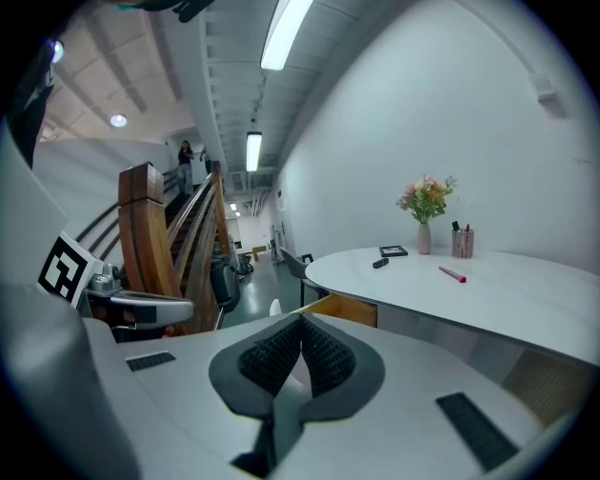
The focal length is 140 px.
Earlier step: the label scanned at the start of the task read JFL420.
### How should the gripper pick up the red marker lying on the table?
Close the jaws gently across the middle of its barrel and lift it straight up.

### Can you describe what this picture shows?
A gripper faces a white table holding flowers, a pen holder and a few small items, with a wooden staircase and a long hallway behind.

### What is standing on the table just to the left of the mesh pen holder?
a vase of flowers

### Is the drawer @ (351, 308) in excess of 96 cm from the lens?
no

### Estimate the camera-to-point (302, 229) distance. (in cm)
239

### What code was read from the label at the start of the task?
The label read JFL420.

